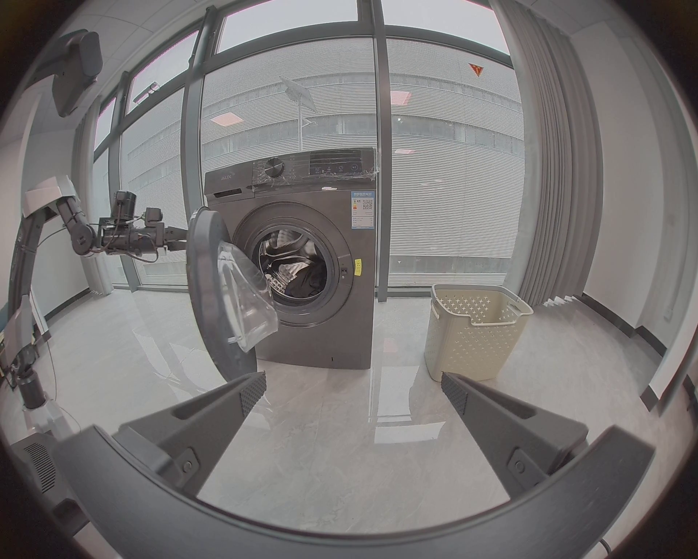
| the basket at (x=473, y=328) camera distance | 22 in |
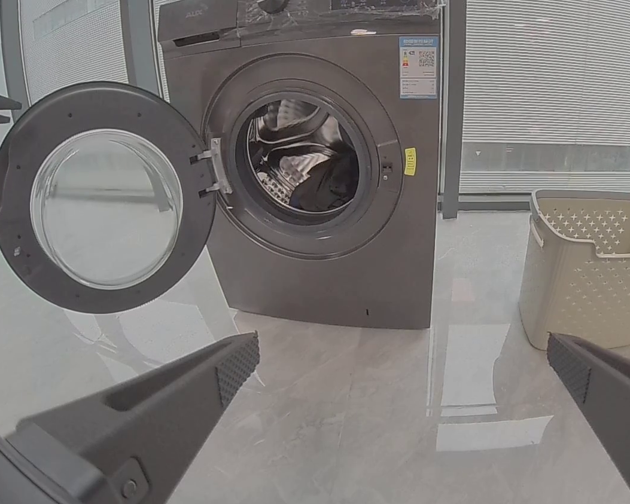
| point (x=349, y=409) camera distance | 27 in |
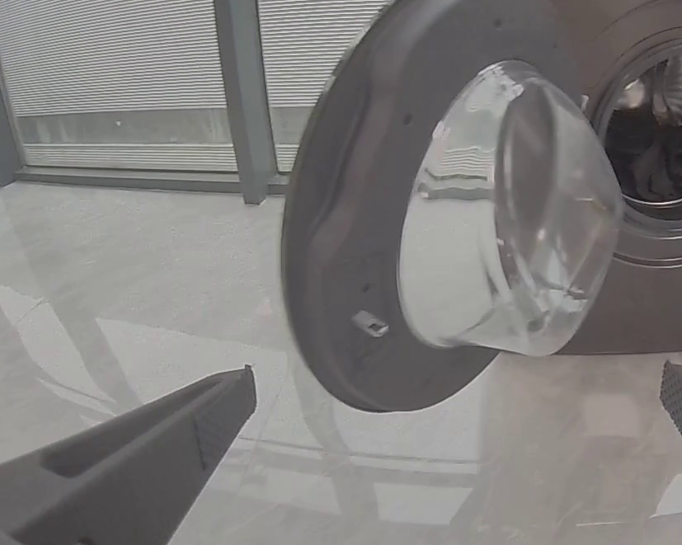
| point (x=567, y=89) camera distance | 16 in |
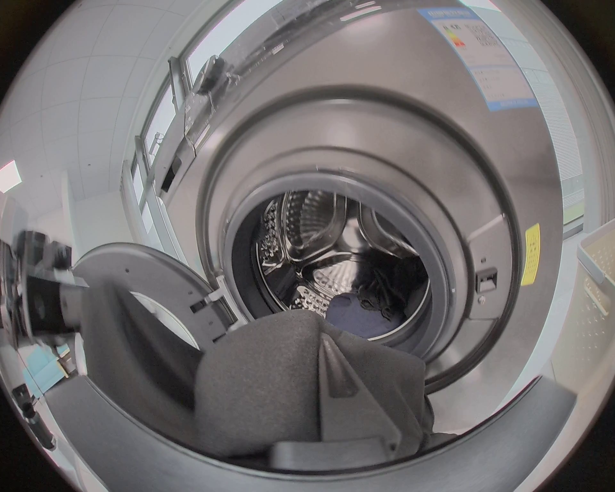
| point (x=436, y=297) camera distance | 5 in |
